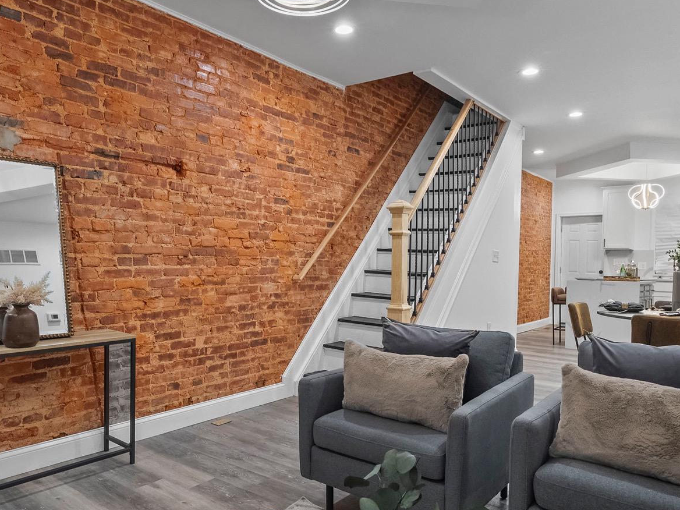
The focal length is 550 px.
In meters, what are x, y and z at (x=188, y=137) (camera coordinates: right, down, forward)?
(-1.11, -0.85, 3.99)

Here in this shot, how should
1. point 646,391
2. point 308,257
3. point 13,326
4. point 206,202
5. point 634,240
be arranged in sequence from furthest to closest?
point 634,240 > point 308,257 > point 206,202 > point 13,326 > point 646,391

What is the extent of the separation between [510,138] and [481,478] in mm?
5119

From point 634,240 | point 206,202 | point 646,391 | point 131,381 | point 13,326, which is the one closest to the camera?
point 646,391

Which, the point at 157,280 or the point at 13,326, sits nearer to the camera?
the point at 13,326

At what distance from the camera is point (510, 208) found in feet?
21.8

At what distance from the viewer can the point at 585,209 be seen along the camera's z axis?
10874mm

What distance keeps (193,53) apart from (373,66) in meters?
1.64

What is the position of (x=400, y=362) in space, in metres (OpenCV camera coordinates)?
(0.29, 0.53, 2.74)

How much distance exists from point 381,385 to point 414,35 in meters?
2.79

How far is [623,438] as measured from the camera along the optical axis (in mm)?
2084

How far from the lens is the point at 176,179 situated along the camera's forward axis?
3.90 m

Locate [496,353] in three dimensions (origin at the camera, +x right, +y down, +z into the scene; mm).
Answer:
(766, 490, 2785)

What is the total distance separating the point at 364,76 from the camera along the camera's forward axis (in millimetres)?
5200

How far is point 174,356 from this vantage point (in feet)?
12.8

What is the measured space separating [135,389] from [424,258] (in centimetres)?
331

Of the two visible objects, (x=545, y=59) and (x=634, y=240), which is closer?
(x=545, y=59)

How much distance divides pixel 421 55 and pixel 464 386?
298 centimetres

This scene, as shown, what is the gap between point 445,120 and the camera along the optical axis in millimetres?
7227

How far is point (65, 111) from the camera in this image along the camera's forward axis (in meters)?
3.26

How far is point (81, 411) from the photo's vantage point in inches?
132

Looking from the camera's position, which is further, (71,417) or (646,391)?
(71,417)

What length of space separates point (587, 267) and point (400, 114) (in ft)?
20.4
